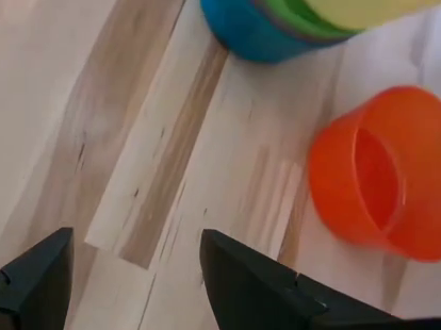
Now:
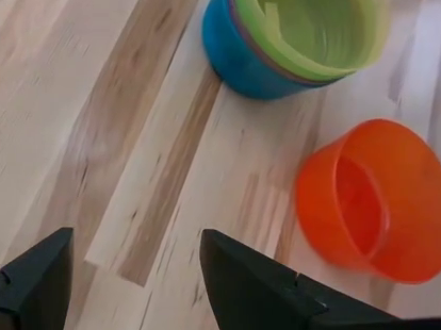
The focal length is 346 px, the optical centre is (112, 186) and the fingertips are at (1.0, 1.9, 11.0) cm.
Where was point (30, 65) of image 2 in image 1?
[20, 30]
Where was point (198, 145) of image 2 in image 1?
[204, 117]
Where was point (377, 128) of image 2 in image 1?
[400, 96]
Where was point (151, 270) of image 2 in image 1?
[155, 252]
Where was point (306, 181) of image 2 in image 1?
[320, 154]
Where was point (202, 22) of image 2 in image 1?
out of view
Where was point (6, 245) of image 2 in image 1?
[1, 227]
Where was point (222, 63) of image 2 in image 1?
[226, 31]
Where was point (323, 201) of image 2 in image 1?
[340, 175]
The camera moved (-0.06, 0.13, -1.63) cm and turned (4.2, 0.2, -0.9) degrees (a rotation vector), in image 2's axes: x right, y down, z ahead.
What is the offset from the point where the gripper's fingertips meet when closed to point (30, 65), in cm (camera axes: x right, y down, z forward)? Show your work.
Same point in image 1: (20, 30)
Lens distortion: small
With the camera's turn undone = (20, 30) rotated by (-4.2, -0.2, 0.9) degrees = (24, 58)
Disparity in y = 58 - 65 = -7 px, too small to triangulate
Estimated depth ≈ 23.0 cm
Right of the camera = (x - centre x) · depth / focal length = (30 - 112) · 23.0 / 346 = -5.5 cm
Down from the camera = (y - centre y) · depth / focal length = (65 - 186) · 23.0 / 346 = -8.0 cm
Offset = (right, down, depth) - fingertips = (-5.5, -8.0, 23.0) - (1.0, 1.9, 11.0) = (-6.5, -9.9, 12.0) cm
Between the fingers? no
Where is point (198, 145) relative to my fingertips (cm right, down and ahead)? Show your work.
Same point in image 1: (204, 117)
Lens distortion: small
With the camera's turn undone = (204, 117) rotated by (-4.2, -0.2, 0.9) degrees = (203, 145)
Disparity in x = 203 - 198 = 5 px, too small to triangulate
Estimated depth ≈ 25.7 cm
Right of the camera = (x - centre x) · depth / focal length = (198 - 112) · 25.7 / 346 = 6.4 cm
Down from the camera = (y - centre y) · depth / focal length = (145 - 186) · 25.7 / 346 = -3.0 cm
Offset = (right, down, depth) - fingertips = (6.4, -3.0, 25.7) - (1.0, 1.9, 11.0) = (5.4, -4.9, 14.7) cm
Between the fingers? no
